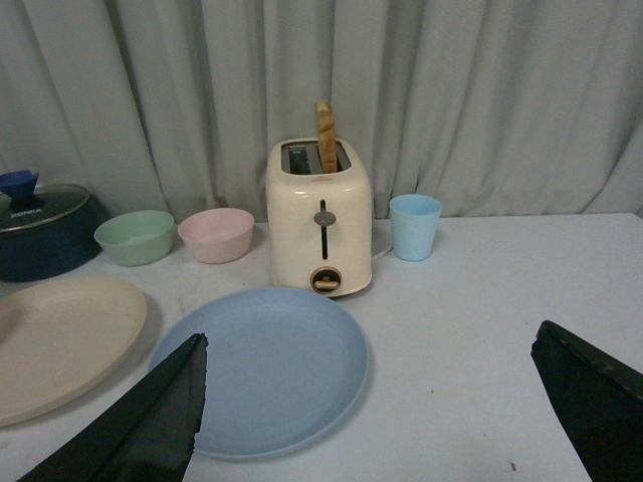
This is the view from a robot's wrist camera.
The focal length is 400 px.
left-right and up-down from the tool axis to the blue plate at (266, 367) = Left 6.8 centimetres and down 25.8 centimetres.
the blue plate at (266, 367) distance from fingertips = 35.3 centimetres.
